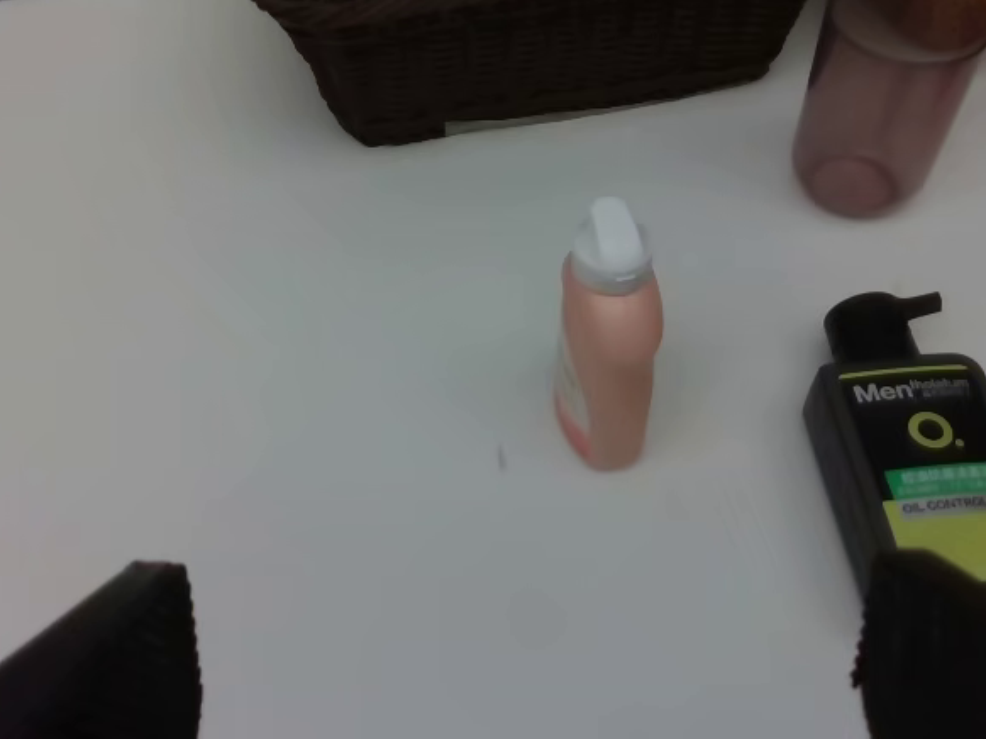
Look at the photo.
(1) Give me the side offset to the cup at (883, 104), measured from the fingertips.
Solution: right by 16.1 centimeters
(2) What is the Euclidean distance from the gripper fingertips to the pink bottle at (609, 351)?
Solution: 23.7 centimeters
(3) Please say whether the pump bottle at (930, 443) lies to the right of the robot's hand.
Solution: yes
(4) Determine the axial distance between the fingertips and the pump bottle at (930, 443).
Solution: 22.9 centimeters
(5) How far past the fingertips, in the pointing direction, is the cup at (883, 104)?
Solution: 33.7 centimeters
